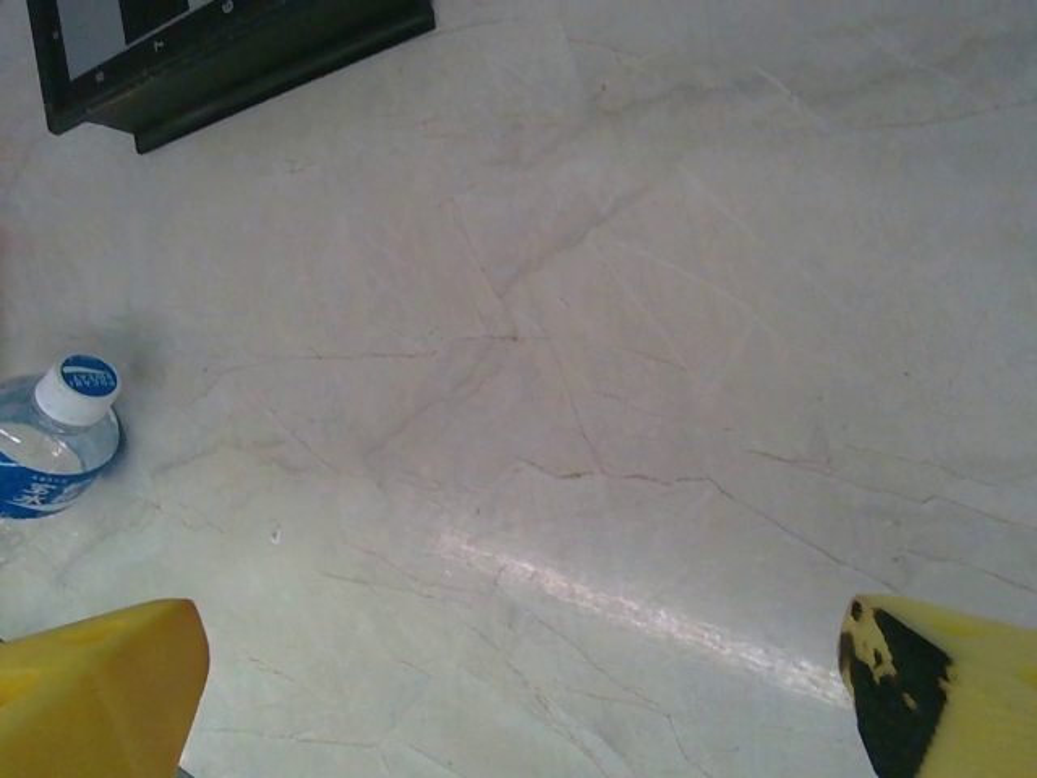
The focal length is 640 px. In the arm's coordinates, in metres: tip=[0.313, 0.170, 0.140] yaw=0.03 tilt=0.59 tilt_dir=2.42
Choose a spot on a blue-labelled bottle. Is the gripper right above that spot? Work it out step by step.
Blue-labelled bottle: pixel (49, 441)
Spot straight below the gripper: (690, 472)
Gap right in the image ~ -0.294 m
Gap up in the image ~ -0.002 m
Image right, in the arm's axes = (cos(yaw), sin(yaw)) = (cos(0.03), sin(0.03)) = (1.000, 0.030)
Image up, in the arm's axes = (-sin(yaw), cos(yaw)) = (-0.030, 1.000)
Move = gap right * image right + gap up * image up = -0.294 * (1.000, 0.030) + (-0.002) * (-0.030, 1.000) = (-0.294, -0.011) m
Goal = tip + move = (0.313, 0.170) + (-0.294, -0.011) = (0.019, 0.159) m
Length of the move = sqrt((-0.294)**2 + (-0.011)**2) = 0.294 m
Lined up (within 0.02 m)? 0.294 >= 0.02, so no
